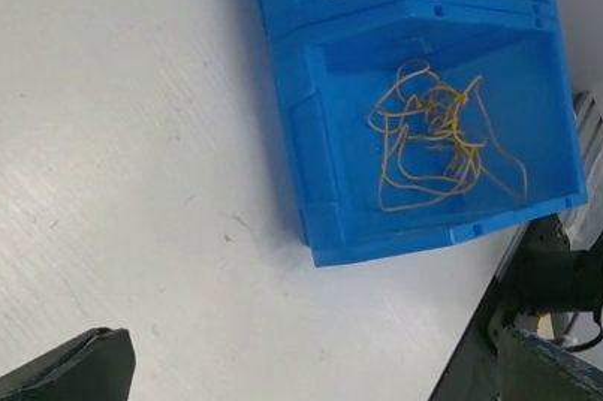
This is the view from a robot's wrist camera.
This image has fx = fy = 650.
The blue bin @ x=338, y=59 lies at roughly 45.1 cm from the camera.
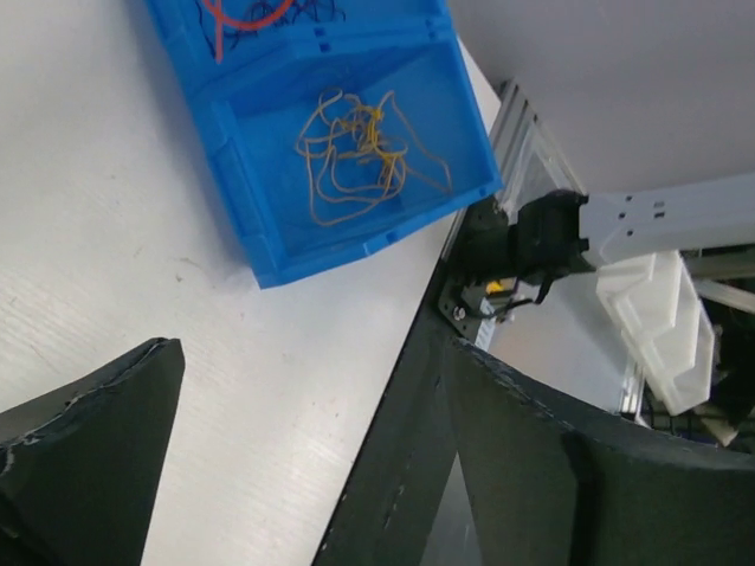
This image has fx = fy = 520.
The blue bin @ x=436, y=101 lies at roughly 47.5 cm from the camera.
